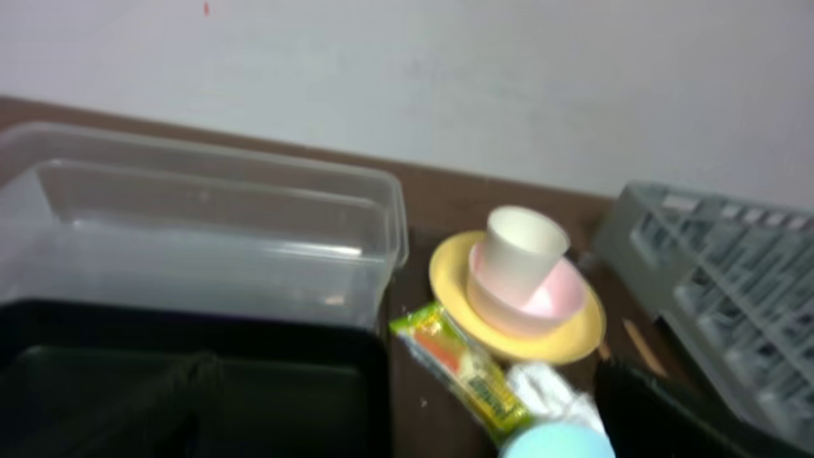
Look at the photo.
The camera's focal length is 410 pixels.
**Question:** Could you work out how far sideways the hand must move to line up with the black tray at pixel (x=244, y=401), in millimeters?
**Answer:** 35 mm to the left

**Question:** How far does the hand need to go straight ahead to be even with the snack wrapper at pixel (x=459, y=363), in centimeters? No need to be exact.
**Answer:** approximately 20 cm

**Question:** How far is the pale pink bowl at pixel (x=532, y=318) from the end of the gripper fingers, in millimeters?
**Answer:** approximately 296 mm

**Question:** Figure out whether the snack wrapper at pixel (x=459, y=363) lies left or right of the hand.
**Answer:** right

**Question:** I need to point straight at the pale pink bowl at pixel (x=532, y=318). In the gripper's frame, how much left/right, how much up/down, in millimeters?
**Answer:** 109 mm to the right, 160 mm down

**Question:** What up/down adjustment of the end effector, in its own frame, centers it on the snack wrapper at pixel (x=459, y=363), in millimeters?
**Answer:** 188 mm down

